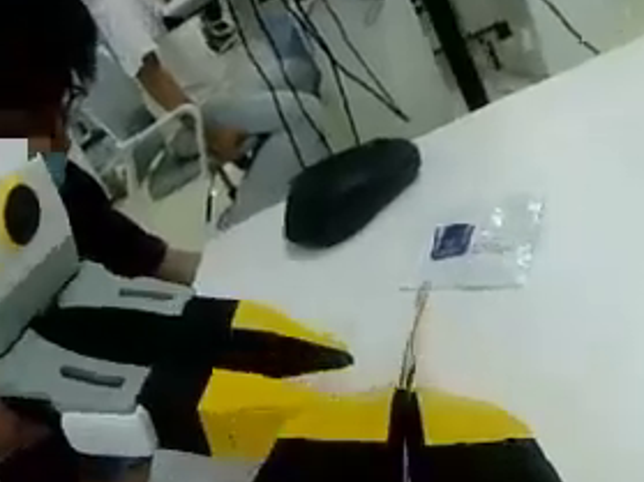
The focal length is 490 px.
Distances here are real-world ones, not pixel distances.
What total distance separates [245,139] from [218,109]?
0.19m

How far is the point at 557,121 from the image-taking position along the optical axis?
0.932 feet

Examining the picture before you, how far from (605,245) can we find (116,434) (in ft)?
0.70

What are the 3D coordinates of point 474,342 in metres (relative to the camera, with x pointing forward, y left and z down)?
(0.198, -0.063, 0.044)

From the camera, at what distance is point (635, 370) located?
14.5 cm

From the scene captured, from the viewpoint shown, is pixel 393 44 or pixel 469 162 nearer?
pixel 469 162

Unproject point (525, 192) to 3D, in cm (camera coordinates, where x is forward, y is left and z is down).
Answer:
(25.1, -11.1, -2.5)

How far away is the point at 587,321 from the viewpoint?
17.3 centimetres

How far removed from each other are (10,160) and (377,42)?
1.66m

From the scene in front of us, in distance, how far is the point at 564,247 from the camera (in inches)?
8.18

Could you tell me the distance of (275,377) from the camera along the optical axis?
189mm

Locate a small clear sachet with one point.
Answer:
(485, 241)

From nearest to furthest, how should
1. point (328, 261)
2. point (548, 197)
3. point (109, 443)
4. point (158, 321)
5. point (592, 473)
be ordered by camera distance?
point (592, 473) → point (109, 443) → point (158, 321) → point (548, 197) → point (328, 261)

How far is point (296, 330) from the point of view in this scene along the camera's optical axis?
18.4cm

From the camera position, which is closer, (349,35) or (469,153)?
(469,153)

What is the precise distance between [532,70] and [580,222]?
6.218 feet

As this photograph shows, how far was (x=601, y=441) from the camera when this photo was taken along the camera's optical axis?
0.14 meters

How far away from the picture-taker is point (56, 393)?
147mm
